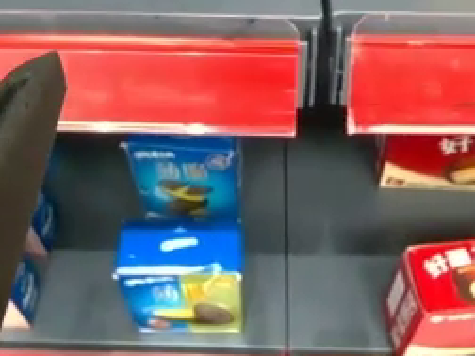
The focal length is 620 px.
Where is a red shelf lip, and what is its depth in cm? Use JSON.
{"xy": [434, 83], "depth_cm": 23.1}
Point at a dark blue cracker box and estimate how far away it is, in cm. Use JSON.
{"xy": [178, 274], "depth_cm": 45.7}
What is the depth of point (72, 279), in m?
0.579
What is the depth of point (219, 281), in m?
0.464
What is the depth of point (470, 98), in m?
0.233
